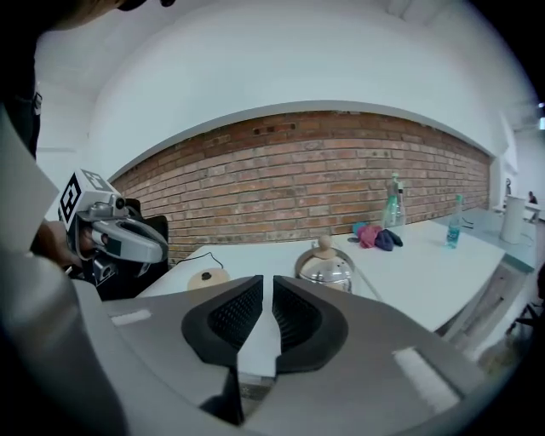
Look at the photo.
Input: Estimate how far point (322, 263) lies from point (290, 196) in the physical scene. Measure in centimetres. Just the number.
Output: 52.6
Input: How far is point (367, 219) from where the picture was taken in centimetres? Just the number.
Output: 64.8
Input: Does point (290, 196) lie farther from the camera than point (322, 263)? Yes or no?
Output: yes
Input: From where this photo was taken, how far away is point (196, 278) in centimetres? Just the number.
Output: 41.6
